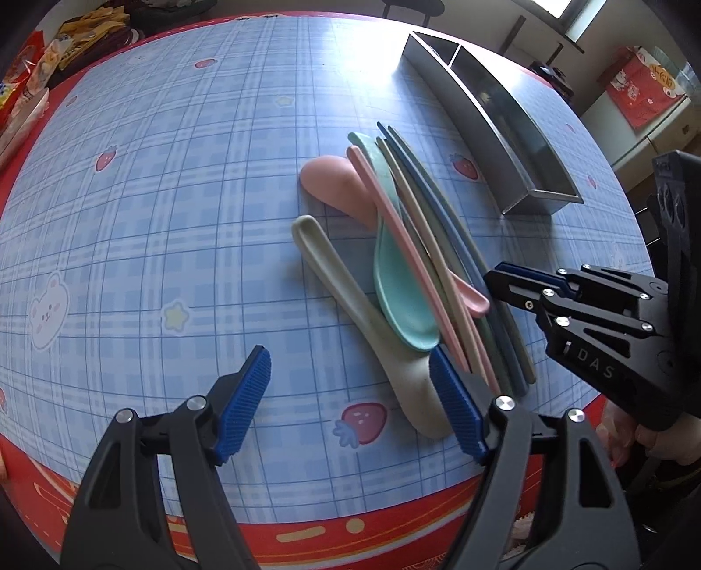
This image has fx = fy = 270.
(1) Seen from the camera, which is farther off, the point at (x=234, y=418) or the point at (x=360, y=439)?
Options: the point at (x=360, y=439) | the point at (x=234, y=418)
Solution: the point at (x=360, y=439)
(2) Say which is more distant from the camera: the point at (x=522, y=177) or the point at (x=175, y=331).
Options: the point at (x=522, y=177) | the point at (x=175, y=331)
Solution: the point at (x=522, y=177)
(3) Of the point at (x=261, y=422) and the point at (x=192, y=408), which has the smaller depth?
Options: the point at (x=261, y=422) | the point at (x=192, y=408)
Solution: the point at (x=192, y=408)
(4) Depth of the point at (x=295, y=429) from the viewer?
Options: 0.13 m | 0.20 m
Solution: 0.13 m
